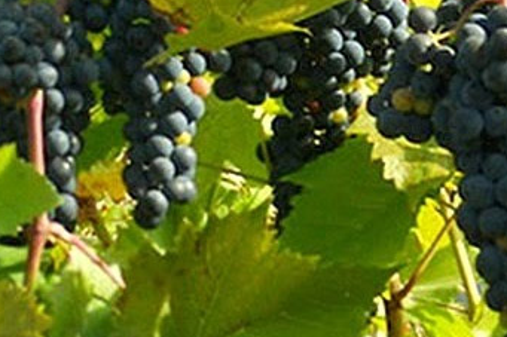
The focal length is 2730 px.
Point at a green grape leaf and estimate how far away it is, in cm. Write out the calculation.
Position in the image: (238, 321)
Edge pixels: (113, 333), (369, 309)
Size in pixels = sqrt((369 - 113)**2 + (333 - 309)**2) = 257 px
Real size ~ 12.9 cm
Distance = focal length * real size / size in pixels = 2730 * 12.9 / 257 = 137.0 cm
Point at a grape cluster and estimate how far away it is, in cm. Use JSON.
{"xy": [504, 161], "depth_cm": 144.4}
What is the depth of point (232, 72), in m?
1.541
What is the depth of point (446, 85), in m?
1.492
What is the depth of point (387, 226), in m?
1.604
